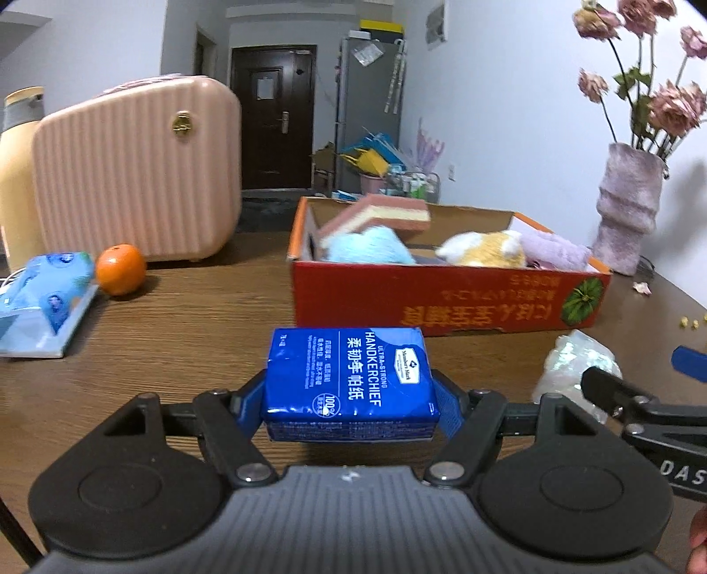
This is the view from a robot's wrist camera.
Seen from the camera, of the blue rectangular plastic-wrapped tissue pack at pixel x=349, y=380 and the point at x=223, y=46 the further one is the point at x=223, y=46.
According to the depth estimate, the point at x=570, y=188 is 85.0 cm from the camera.
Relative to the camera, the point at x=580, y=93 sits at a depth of 69.8 cm.
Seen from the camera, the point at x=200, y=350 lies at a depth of 25.1 cm.
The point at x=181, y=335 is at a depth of 26.4 cm.
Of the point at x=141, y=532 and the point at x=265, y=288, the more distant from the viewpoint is the point at x=265, y=288.
